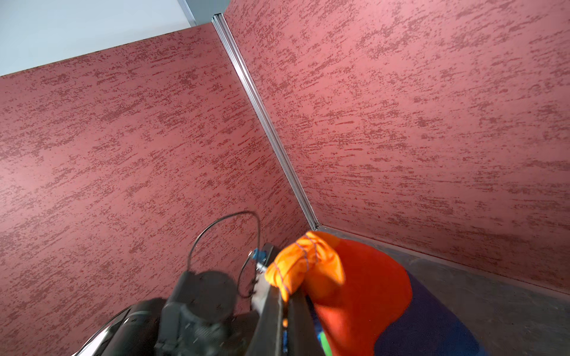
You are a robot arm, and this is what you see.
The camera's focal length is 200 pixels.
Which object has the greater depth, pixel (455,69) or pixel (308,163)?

pixel (308,163)

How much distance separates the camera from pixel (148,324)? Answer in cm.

23.5 cm

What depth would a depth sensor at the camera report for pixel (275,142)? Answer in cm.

89.1 cm

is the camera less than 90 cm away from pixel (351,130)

yes

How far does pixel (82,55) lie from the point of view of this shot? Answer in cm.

52.8 cm

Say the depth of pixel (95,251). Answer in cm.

55.1 cm

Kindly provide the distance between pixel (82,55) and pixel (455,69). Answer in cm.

87.5 cm

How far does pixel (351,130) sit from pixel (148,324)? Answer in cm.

59.8 cm

